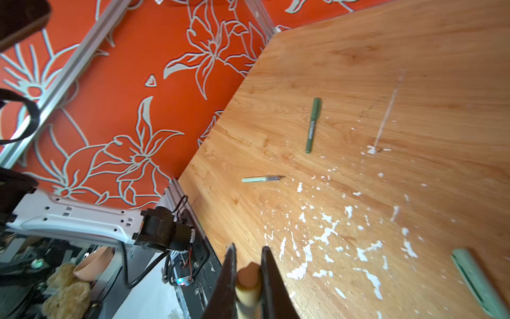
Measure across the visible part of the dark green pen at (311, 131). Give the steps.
True span: about 13.5 cm
Edge pixels: (308, 153), (318, 97)
Span in pixels = sqrt((318 - 308)^2 + (153 - 97)^2) = 57 px
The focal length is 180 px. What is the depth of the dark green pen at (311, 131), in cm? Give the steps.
Distance from the camera = focal length * true span / span in pixels = 180 * 13.5 / 57 = 42.6 cm
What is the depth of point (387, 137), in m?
0.303
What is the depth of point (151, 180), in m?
0.709
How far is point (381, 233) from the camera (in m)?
0.252
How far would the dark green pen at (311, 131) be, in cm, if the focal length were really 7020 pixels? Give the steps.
Distance from the camera = focal length * true span / span in pixels = 7020 * 13.5 / 57 = 1662.6 cm
